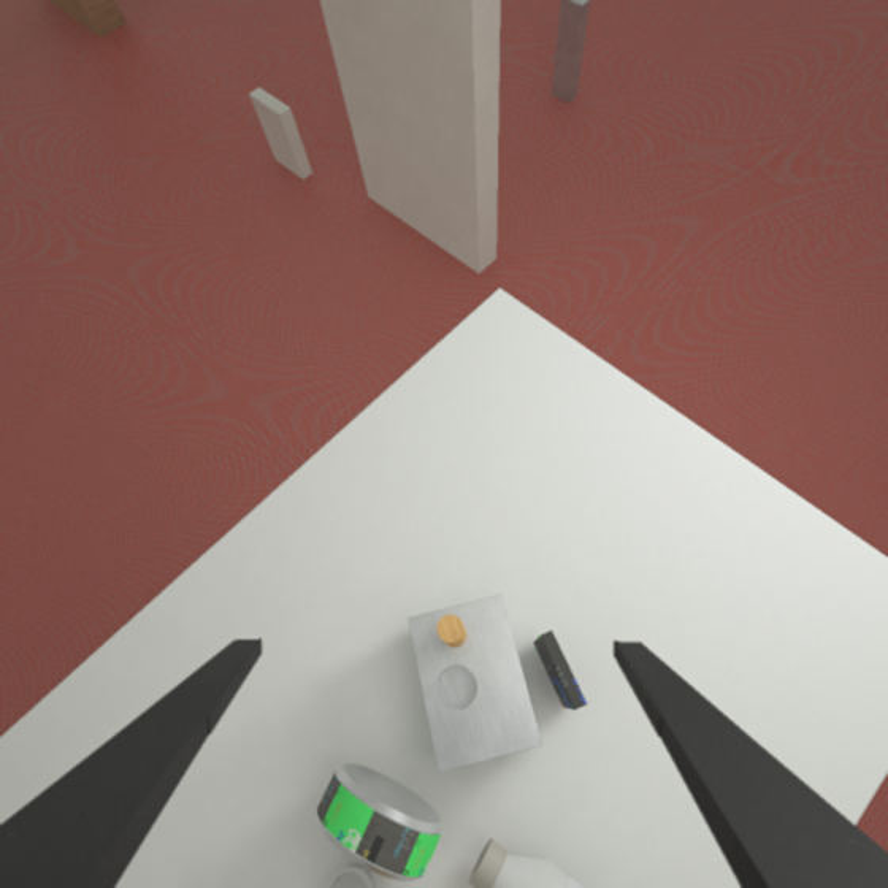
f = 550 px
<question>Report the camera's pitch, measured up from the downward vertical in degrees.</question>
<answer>25</answer>
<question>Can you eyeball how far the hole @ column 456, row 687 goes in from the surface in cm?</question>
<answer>0.9</answer>
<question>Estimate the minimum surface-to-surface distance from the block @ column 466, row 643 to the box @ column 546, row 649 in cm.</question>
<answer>1.8</answer>
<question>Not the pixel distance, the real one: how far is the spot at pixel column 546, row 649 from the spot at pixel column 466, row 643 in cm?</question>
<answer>5.8</answer>
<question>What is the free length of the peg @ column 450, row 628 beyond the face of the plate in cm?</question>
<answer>5.0</answer>
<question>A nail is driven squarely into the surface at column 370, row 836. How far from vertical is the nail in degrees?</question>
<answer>3</answer>
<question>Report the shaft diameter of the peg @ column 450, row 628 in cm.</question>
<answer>1.8</answer>
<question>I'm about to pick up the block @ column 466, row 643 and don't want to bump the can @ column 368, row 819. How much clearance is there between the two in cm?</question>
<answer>2.8</answer>
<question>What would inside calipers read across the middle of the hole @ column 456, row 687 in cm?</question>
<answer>3.0</answer>
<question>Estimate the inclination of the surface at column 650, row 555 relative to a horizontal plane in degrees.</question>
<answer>0</answer>
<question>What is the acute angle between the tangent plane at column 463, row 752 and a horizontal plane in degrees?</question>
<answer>0</answer>
